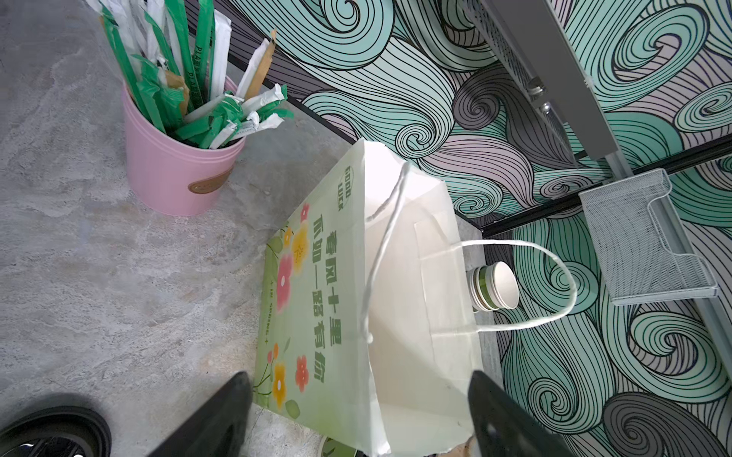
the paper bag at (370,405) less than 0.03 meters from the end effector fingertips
No.
